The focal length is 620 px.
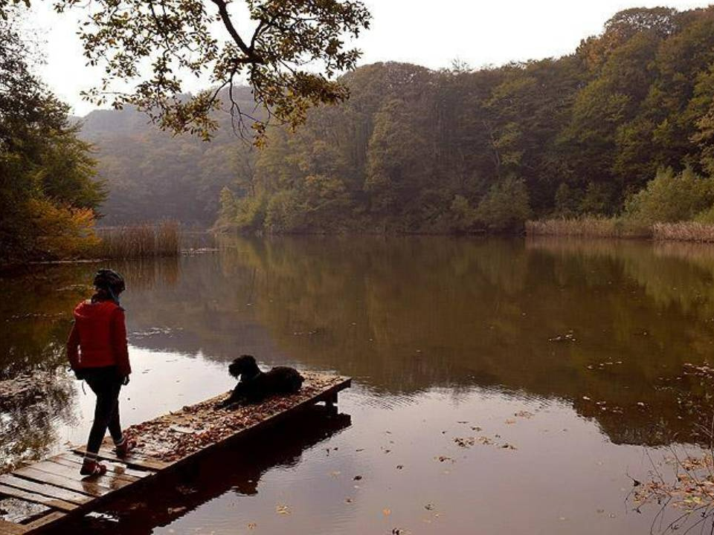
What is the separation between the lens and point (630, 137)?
5196 cm

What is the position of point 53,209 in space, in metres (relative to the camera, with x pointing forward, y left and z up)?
(26.36, 12.96, 2.49)

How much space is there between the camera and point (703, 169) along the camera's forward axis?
44998mm

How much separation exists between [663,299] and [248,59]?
42.0ft

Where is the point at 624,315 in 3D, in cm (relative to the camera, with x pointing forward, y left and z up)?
(1400, -605, -109)

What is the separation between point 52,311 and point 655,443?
43.5 feet

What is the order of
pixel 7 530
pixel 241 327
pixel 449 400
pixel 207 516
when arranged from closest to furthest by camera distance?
pixel 7 530 → pixel 207 516 → pixel 449 400 → pixel 241 327

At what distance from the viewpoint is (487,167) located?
207 ft

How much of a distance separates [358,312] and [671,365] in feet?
23.9

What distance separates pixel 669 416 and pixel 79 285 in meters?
17.6

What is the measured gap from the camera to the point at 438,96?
211 feet

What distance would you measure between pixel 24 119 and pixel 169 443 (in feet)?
74.5

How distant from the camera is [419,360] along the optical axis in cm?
1032

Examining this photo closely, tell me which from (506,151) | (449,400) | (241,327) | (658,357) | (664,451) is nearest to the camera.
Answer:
(664,451)

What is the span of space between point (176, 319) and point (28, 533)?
10930 mm

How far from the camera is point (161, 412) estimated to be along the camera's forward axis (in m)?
7.72

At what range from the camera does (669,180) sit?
41.3 m

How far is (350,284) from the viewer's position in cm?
2039

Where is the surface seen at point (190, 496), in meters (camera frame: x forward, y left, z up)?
(5.29, 1.43, -1.96)

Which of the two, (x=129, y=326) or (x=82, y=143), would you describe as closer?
(x=129, y=326)

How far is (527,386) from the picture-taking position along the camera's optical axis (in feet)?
28.7

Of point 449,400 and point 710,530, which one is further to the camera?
point 449,400

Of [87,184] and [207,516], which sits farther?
[87,184]
